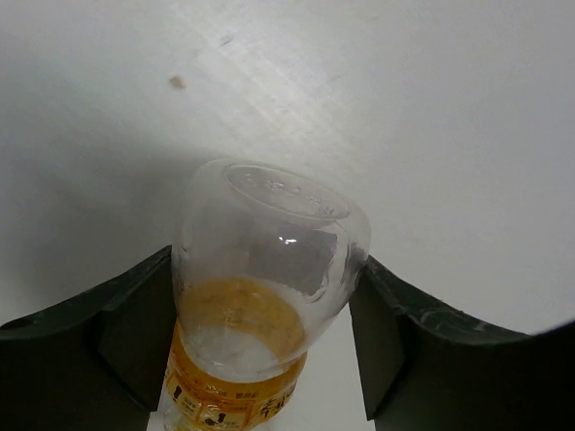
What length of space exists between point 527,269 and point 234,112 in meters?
0.23

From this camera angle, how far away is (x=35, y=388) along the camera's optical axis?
0.06m

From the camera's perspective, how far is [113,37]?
0.521ft

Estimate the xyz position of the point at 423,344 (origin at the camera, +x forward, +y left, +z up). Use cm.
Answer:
(6.9, -2.4, -2.3)

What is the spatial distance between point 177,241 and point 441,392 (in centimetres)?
14.5

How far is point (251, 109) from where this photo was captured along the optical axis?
184mm

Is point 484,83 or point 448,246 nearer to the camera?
point 484,83

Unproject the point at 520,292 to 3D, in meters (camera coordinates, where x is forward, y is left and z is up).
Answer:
(0.271, -0.164, -0.054)

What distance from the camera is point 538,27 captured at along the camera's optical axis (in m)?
0.22

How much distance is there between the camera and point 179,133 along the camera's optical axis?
0.579ft

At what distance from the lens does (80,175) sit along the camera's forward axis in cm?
16.8

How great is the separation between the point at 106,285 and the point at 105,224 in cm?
8.6

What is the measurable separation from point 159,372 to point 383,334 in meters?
0.07

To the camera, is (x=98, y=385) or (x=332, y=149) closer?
(x=98, y=385)

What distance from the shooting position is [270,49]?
179mm

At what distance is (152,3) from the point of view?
0.16m

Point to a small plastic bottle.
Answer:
(267, 269)

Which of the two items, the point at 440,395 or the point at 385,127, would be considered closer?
the point at 440,395
